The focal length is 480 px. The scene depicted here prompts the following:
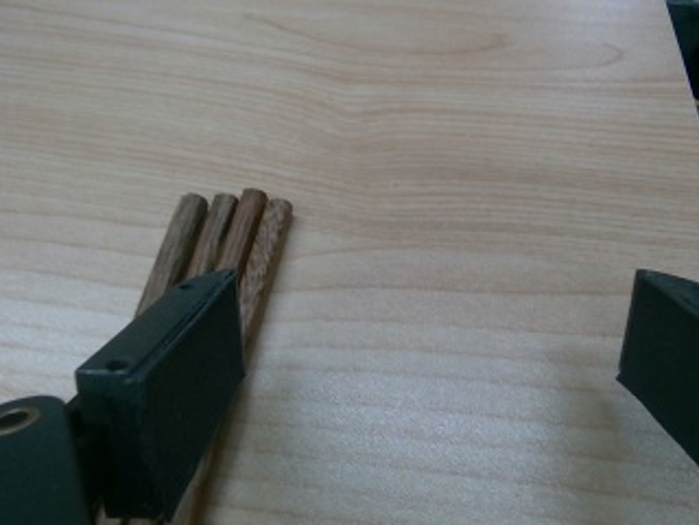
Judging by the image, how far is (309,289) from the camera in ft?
0.403

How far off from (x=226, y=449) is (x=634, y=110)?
6.15 inches

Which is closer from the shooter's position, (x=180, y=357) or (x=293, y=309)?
(x=180, y=357)

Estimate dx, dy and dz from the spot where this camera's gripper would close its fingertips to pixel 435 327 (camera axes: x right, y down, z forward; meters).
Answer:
(0.003, 0.009, 0.004)

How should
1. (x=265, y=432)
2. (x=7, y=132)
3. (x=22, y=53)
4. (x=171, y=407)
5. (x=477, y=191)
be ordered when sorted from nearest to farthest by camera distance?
(x=171, y=407)
(x=265, y=432)
(x=477, y=191)
(x=7, y=132)
(x=22, y=53)

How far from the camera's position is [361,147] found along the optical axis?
0.480 ft

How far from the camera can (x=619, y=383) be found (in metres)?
0.105

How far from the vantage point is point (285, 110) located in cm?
15.7

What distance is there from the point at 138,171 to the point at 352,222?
0.221ft

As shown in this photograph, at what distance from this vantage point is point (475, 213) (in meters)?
0.132

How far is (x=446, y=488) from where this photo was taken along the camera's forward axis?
9.7 centimetres

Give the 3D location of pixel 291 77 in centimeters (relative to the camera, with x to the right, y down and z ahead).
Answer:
(-2.0, -6.3, 16.5)

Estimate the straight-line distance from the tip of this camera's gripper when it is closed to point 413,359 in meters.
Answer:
0.017

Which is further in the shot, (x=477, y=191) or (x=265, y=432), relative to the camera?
(x=477, y=191)

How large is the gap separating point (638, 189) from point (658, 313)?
0.233 ft

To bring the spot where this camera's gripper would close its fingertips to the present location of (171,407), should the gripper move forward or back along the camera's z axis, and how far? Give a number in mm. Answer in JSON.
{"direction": "back", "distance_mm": 43}

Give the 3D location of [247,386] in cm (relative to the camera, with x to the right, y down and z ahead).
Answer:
(-2.3, 2.8, 11.1)

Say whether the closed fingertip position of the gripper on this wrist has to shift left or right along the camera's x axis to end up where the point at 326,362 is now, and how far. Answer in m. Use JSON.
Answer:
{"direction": "left", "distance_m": 0.024}

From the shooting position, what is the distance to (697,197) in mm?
129

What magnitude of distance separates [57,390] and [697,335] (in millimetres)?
131

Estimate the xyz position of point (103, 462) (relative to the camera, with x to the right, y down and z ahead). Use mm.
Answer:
(-31, 26, 64)

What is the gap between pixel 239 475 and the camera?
0.333 feet

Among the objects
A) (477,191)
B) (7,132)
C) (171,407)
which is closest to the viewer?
(171,407)

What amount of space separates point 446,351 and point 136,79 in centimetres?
14.0

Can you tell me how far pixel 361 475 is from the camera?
100 mm

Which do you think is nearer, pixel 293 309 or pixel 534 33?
pixel 293 309

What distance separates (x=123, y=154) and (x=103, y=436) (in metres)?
0.111
